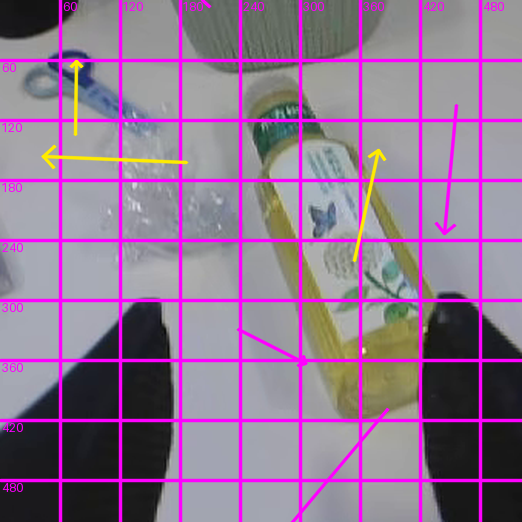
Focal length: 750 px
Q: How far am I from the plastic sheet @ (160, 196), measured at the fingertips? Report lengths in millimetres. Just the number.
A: 363
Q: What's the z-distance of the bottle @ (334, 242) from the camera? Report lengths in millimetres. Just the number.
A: 359
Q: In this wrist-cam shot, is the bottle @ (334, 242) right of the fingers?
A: yes
